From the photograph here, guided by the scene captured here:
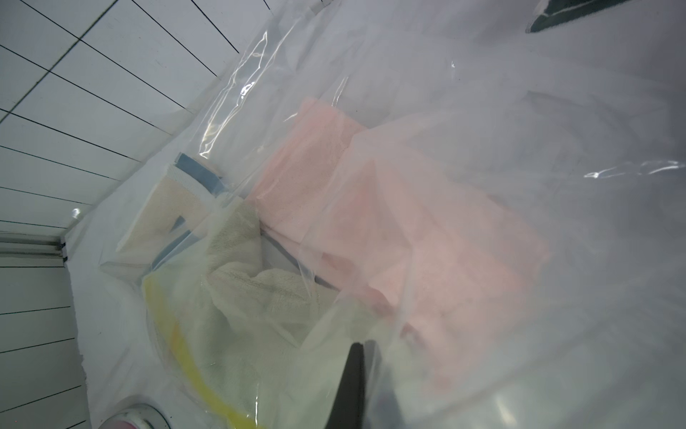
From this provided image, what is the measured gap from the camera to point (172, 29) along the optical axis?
0.339m

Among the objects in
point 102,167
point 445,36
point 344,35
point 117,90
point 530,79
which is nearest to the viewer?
point 530,79

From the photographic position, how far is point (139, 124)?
0.410 meters

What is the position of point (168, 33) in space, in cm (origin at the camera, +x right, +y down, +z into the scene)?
(-26.0, -24.0, 33.9)

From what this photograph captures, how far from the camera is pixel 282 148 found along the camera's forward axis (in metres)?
0.314

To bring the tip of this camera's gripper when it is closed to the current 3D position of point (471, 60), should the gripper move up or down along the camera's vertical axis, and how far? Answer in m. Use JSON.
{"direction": "up", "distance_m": 0.211}

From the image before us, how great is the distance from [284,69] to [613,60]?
36.8cm

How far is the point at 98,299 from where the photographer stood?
38.0 cm

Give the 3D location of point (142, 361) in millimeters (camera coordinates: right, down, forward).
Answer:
(-291, 190, 332)

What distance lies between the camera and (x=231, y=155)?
0.346m

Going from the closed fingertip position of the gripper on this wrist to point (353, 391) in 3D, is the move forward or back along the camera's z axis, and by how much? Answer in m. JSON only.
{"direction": "back", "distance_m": 0.027}

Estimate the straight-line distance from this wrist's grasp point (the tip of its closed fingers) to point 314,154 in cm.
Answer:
24.1

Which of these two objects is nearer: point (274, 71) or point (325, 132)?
point (325, 132)

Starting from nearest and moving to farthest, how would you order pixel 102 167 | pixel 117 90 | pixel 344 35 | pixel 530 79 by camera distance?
1. pixel 530 79
2. pixel 344 35
3. pixel 117 90
4. pixel 102 167

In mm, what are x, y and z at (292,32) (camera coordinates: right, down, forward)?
(-87, -249, 351)

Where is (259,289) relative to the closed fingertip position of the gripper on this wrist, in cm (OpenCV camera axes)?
(-9.1, 1.8, 14.1)

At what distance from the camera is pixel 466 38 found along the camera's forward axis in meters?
0.274

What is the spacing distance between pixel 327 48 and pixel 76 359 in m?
0.574

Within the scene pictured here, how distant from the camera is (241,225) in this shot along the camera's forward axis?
10.90 inches

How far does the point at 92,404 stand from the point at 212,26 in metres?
0.540

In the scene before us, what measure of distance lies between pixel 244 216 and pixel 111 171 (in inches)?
14.08

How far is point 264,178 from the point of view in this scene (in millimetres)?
307

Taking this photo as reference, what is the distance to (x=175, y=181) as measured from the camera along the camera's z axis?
0.334 meters

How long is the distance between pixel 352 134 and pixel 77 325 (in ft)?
1.694

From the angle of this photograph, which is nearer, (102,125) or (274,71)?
(274,71)

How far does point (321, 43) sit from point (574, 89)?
0.972 ft

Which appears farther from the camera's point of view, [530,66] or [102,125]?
[102,125]
